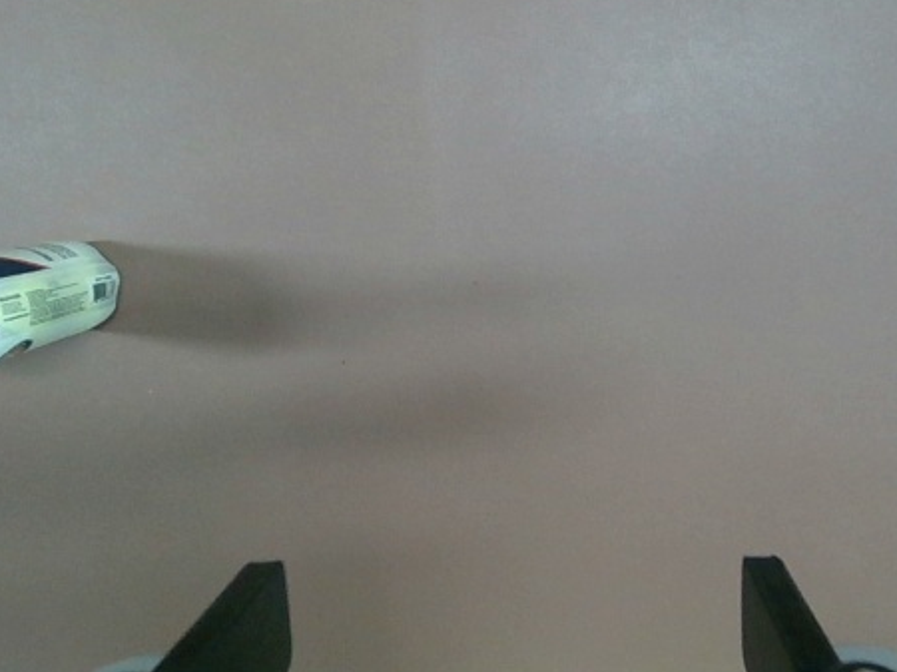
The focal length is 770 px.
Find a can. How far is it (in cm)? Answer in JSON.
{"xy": [18, 306], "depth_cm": 50.5}
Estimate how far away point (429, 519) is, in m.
0.662
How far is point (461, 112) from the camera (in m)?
0.608
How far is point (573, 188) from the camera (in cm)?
61.8
